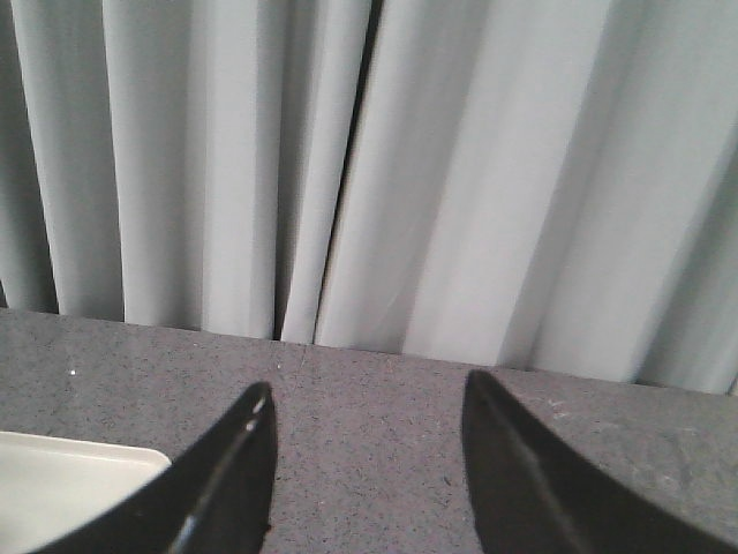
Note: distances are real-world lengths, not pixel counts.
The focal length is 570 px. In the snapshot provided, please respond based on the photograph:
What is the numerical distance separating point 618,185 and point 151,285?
559mm

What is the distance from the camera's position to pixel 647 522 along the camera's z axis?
0.210 ft

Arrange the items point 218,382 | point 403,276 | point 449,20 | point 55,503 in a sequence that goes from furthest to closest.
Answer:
point 403,276 > point 218,382 > point 449,20 > point 55,503

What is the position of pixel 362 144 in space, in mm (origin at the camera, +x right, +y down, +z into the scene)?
(-3, -124, 594)

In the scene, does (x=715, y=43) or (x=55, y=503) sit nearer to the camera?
(x=55, y=503)

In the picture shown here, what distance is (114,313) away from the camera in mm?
740

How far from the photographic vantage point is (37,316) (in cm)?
70.6

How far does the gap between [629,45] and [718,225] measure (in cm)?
23.9

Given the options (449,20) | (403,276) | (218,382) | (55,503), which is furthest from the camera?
(403,276)

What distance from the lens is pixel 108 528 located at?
0.07 meters

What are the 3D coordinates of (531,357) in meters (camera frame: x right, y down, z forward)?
(0.220, 0.124, 0.756)

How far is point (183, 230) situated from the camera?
2.250 ft

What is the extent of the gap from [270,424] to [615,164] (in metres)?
0.62

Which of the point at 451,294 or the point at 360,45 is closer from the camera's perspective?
the point at 360,45

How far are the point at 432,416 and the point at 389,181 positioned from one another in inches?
10.35

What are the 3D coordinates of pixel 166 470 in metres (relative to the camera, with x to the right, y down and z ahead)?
(-0.028, 0.029, 0.081)

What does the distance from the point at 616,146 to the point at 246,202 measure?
0.41 meters

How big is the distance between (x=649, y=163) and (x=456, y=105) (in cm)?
21.9

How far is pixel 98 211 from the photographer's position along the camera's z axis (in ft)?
2.24

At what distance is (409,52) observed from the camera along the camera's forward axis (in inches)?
21.66

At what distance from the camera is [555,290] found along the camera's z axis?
2.322 ft

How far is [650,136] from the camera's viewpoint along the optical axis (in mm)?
607

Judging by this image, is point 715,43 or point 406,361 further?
point 406,361
